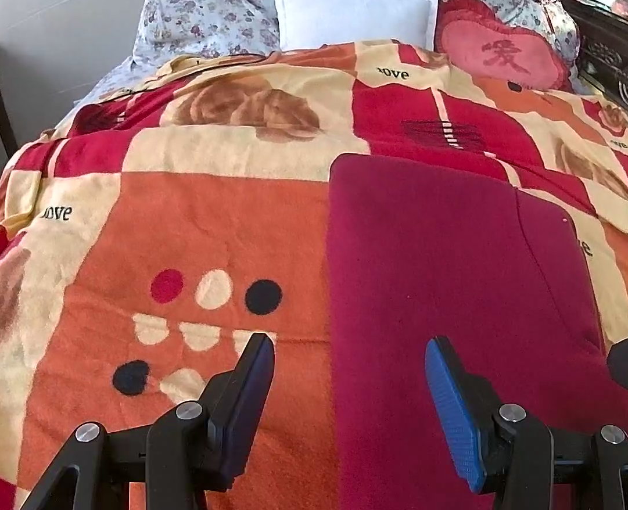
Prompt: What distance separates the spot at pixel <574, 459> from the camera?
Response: 5.5 cm

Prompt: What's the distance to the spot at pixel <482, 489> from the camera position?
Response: 5.9 cm

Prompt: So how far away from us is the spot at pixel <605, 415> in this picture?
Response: 12.7 cm

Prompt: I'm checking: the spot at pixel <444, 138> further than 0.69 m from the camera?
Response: no

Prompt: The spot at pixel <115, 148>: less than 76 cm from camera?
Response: yes

